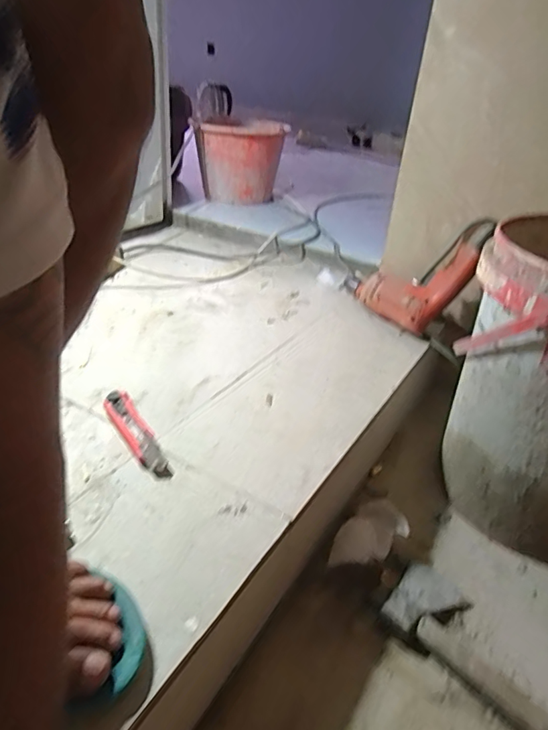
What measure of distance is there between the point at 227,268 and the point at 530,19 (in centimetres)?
68.7

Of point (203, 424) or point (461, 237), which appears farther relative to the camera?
point (461, 237)

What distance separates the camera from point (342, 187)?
5.968 feet

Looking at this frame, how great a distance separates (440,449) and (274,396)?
0.879 feet

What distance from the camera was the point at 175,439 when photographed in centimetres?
60.1

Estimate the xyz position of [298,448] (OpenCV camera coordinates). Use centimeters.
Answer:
(3.0, 10.1, 59.2)

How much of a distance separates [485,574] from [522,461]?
0.156 meters

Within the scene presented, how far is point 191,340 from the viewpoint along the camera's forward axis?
81.5 centimetres

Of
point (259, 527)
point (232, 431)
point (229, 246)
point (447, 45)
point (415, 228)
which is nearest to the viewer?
point (259, 527)

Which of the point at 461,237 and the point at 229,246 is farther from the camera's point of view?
the point at 229,246

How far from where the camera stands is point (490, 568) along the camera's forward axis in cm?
62.4

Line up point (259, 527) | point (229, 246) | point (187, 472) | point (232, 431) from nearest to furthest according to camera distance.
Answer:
point (259, 527), point (187, 472), point (232, 431), point (229, 246)

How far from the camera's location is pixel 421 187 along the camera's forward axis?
2.816 ft

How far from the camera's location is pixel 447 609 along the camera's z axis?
0.556 meters

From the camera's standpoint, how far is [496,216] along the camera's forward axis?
2.617 ft

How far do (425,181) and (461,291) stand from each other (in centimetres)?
20.4

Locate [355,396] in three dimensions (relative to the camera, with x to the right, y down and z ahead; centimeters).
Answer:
(11.5, 4.4, 69.5)

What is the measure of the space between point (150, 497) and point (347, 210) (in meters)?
1.220

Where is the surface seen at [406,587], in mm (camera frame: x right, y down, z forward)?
(154, 258, 569)

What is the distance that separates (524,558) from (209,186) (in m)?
1.231

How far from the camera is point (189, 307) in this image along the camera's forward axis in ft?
2.959

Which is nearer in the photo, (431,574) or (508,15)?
(431,574)

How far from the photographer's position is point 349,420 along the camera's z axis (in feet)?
2.112
